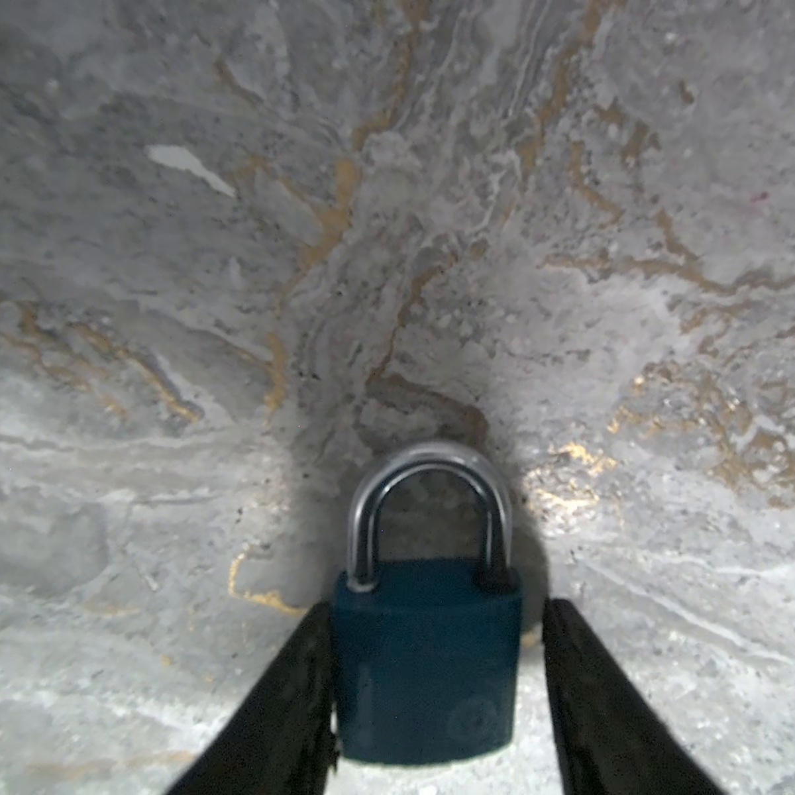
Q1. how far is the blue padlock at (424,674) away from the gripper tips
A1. Around 1.2 cm, I'd say.

